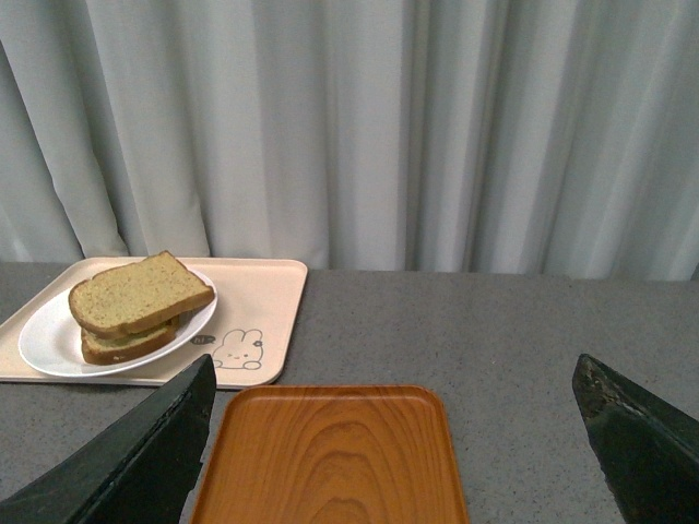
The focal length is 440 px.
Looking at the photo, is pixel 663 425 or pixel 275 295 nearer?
pixel 663 425

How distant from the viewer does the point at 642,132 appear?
0.559 meters

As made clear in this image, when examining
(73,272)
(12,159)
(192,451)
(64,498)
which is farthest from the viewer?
(73,272)

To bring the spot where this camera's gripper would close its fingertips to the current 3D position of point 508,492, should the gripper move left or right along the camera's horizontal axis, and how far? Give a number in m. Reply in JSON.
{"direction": "right", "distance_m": 0.127}

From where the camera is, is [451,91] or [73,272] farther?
[73,272]

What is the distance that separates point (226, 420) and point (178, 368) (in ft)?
0.351

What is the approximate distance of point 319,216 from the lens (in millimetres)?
646

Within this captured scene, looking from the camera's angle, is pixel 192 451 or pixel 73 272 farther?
pixel 73 272

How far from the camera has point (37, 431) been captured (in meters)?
0.426

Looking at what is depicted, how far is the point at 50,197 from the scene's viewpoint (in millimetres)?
626

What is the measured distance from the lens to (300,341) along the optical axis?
21.34 inches

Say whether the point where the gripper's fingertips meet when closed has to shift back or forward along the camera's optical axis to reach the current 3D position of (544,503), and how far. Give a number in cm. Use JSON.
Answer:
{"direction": "forward", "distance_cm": 25.7}

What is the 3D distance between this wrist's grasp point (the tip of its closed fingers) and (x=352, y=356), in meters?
0.423

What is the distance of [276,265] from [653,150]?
55.2 cm

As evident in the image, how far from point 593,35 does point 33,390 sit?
2.544 feet

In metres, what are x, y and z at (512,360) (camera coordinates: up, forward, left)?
(-0.109, 0.504, -0.189)

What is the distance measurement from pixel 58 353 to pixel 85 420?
0.118 m

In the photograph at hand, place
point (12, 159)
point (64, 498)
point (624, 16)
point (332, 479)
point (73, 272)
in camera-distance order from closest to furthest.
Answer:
point (64, 498)
point (332, 479)
point (624, 16)
point (12, 159)
point (73, 272)

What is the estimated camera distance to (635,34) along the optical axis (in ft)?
1.713

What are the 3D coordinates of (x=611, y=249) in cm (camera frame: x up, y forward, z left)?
(2.6, 64.1, -38.8)

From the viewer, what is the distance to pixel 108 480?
6.3cm

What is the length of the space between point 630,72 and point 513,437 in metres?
0.469

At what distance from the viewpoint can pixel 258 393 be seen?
0.454m

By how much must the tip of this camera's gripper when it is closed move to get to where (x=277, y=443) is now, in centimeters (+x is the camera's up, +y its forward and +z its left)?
(-14.4, 30.7, 7.5)

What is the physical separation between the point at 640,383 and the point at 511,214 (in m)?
0.275

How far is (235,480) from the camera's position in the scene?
37.5 cm

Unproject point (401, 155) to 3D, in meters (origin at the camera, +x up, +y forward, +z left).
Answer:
(0.152, 0.593, -0.070)
